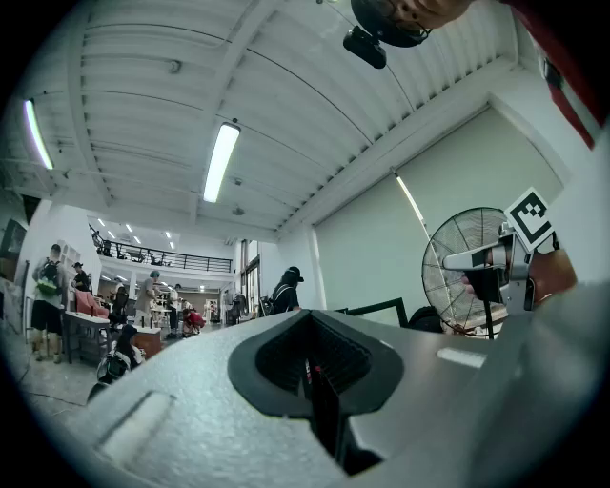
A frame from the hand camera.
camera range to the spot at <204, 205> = 2.33 m
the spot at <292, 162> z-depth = 1.87 m
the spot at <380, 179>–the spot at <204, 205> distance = 3.08 m
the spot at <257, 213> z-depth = 2.86 m
